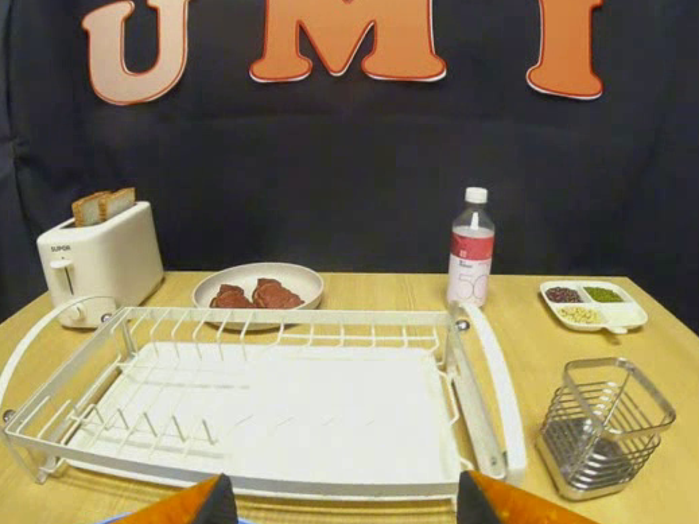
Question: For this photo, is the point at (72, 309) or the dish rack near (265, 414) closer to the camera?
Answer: the dish rack near (265, 414)

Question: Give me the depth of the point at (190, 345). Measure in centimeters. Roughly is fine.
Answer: 50 centimeters

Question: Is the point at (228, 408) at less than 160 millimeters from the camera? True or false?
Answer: false

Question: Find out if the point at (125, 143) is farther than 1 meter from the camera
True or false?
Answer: false

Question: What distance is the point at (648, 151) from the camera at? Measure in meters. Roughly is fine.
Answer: 0.70 meters

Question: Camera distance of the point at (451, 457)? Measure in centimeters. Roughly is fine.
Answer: 32 centimeters

